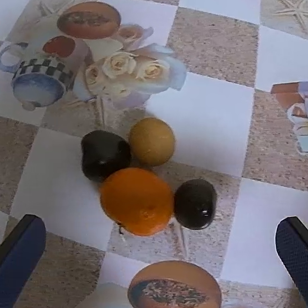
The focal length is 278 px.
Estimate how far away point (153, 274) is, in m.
0.140
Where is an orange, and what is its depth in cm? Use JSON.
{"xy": [136, 200], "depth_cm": 12.6}
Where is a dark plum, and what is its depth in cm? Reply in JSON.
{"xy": [105, 155], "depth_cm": 14.4}
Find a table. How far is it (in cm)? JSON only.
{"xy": [217, 44], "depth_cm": 18.9}
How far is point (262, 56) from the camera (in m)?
0.185
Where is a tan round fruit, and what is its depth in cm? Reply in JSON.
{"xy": [152, 141], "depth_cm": 14.7}
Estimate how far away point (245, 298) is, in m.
0.134
